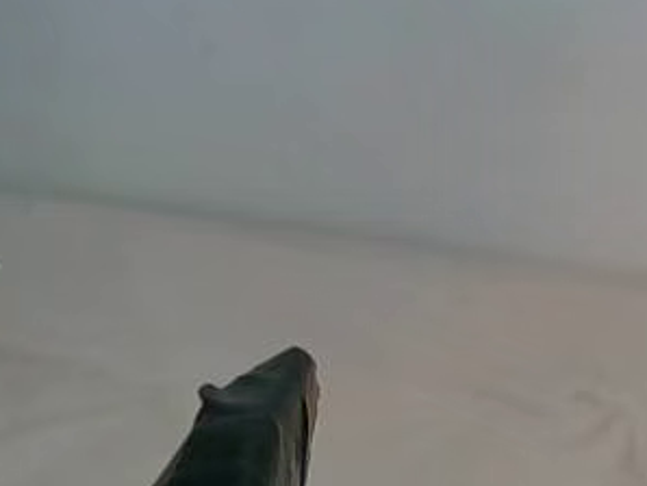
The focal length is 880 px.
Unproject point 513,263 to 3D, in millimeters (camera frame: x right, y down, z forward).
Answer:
(195, 22, 898)

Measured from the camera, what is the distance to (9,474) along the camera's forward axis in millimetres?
550

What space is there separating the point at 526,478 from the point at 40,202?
555 mm

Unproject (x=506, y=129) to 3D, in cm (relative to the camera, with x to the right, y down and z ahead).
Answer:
(18.0, -11.2, 86.2)

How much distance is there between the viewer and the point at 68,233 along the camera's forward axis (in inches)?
33.19

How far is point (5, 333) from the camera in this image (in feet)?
2.259

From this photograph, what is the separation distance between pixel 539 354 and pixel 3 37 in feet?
1.895

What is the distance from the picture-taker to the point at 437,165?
0.882 m

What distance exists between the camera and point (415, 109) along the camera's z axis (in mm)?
862

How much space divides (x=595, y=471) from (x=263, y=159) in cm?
45.3

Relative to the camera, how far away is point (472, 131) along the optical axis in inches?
34.08

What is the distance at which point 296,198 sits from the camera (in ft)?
2.970

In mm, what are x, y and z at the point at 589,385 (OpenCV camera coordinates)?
(219, 118, 710)

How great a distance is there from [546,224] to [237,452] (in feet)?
2.796

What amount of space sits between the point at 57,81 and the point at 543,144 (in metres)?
0.475

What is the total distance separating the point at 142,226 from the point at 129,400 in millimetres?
279

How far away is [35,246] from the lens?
0.815 m

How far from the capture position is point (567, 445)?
0.629 m

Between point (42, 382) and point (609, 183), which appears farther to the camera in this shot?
point (609, 183)
